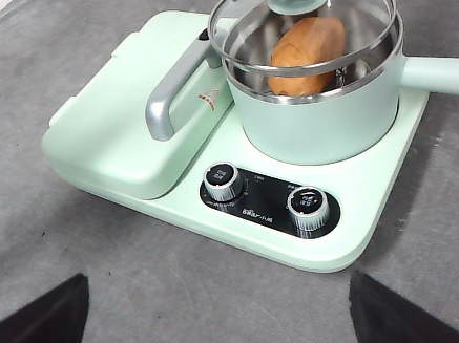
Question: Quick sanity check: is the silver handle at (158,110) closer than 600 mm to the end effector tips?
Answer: yes

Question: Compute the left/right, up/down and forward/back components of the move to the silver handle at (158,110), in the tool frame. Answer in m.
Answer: left by 0.056 m / down by 0.031 m / forward by 0.327 m

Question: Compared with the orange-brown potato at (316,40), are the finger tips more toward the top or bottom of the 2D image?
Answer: bottom

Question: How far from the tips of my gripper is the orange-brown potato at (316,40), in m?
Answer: ~0.332 m

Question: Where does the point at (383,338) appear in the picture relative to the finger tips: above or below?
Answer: below

